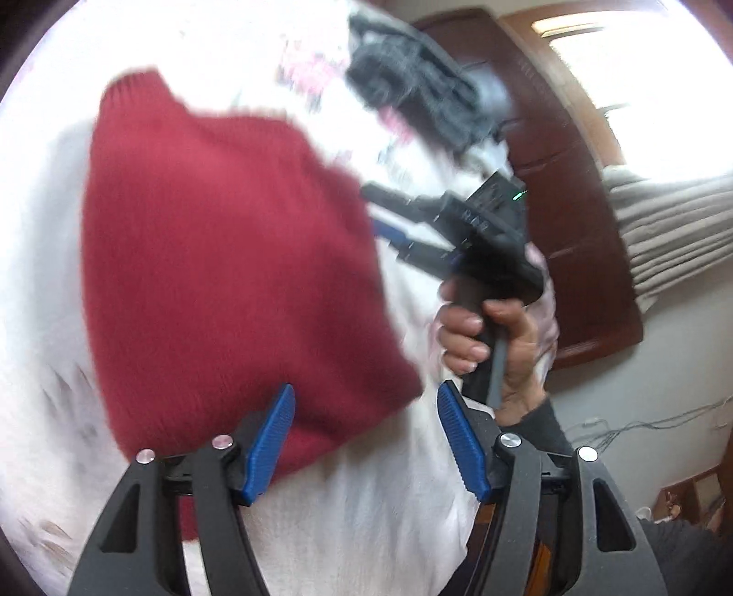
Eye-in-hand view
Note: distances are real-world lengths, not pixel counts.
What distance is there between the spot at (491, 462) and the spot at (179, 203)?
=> Estimated: 18.1 cm.
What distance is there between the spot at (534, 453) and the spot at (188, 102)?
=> Estimated: 32.8 cm.
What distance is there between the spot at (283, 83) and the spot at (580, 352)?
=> Estimated: 119.8 cm.
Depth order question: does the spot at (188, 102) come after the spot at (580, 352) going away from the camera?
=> No.
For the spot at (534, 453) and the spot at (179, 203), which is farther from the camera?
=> The spot at (179, 203) is the more distant one.
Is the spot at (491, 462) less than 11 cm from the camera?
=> Yes.
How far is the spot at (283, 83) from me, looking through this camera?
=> The camera is 26.7 cm from the spot at (283, 83).
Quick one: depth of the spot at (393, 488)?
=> 22.9 cm.
